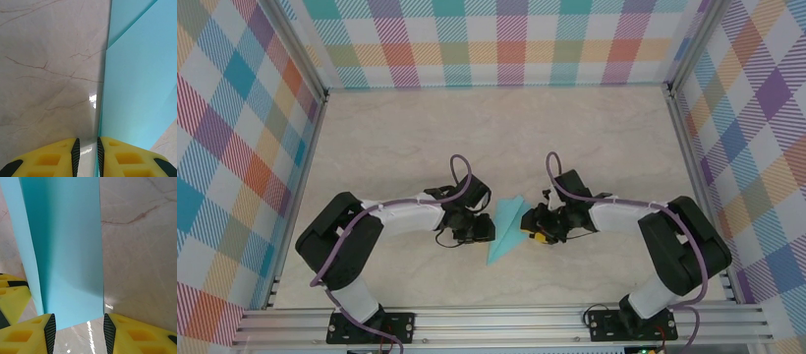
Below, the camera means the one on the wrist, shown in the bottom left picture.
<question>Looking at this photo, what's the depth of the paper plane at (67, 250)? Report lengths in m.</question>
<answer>0.096 m</answer>
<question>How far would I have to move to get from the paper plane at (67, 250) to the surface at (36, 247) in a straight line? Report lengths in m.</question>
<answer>0.039 m</answer>
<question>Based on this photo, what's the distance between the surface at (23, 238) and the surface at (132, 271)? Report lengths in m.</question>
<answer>0.102 m</answer>
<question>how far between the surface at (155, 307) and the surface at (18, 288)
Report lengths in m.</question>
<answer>0.130 m</answer>
